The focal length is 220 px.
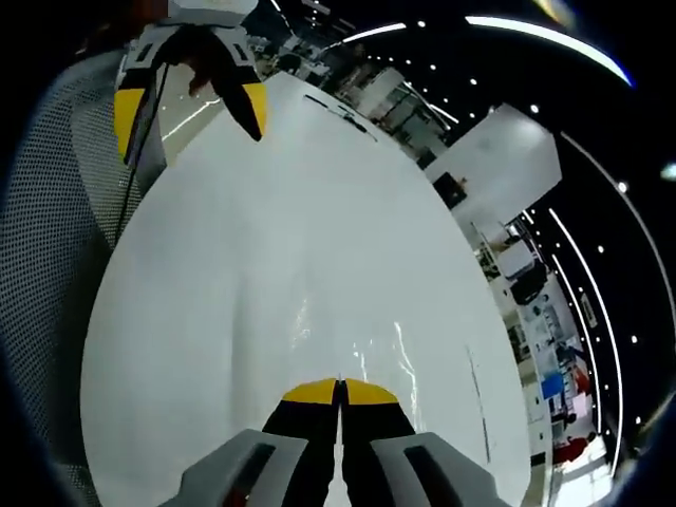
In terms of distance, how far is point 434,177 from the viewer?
2.131m

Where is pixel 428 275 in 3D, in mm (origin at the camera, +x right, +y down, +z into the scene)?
(200, 8, 463)

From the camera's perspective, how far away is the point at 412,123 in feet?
12.926

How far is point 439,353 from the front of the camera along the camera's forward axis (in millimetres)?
333

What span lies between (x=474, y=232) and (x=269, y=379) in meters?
2.423

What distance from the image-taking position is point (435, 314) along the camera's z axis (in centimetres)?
39.3

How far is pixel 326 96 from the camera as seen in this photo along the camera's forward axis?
107.9cm

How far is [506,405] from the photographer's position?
44.6 cm

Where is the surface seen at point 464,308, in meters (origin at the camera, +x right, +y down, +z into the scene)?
(0.336, 0.099, 0.519)

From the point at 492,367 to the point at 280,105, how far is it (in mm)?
979

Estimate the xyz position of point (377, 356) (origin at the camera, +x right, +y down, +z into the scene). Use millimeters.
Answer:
(47, 99, 244)

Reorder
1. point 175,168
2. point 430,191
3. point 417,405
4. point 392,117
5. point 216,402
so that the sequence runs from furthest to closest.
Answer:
point 392,117, point 430,191, point 417,405, point 175,168, point 216,402

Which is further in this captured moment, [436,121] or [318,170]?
[436,121]

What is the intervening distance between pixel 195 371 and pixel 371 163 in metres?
0.713

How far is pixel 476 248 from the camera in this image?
6.613 ft

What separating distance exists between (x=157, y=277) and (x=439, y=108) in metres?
5.366

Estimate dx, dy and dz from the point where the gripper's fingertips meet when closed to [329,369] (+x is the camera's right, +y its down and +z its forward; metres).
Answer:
(-0.019, 0.037, 0.070)

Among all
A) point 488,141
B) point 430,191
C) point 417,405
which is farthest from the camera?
point 488,141

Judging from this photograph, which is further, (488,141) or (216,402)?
(488,141)

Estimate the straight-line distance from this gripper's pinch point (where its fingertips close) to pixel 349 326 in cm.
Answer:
11.5

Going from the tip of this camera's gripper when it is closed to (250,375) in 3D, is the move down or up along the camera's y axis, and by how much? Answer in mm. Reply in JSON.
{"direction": "down", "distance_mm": 26}

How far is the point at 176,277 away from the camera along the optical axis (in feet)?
0.492

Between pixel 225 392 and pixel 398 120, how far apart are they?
5.587 metres

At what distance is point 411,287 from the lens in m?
0.380

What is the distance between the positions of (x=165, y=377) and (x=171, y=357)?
16 mm

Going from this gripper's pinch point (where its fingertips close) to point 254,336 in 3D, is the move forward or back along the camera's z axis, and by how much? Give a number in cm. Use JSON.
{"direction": "forward", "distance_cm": 4.3}

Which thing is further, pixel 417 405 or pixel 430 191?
pixel 430 191
